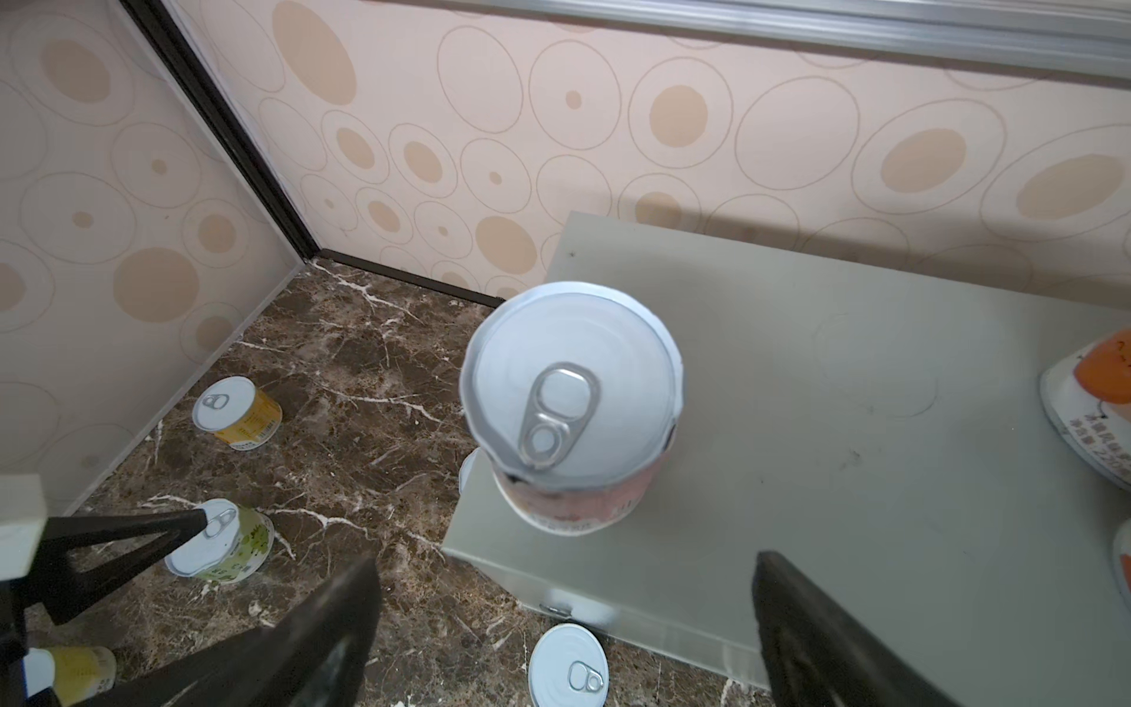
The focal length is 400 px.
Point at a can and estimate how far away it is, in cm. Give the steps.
Location: (571, 376)
Opposite edges: (483, 450), (679, 352)
Span in the image = √((679 - 483)² + (450 - 352)²) = 219 px
Physical span ≈ 7.1 cm
Depth = focal length × physical span / span in the image = 400 × 7.1 / 219 = 13.0 cm
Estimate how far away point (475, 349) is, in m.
0.140
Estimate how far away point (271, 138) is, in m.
0.621
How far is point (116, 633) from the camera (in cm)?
44.0
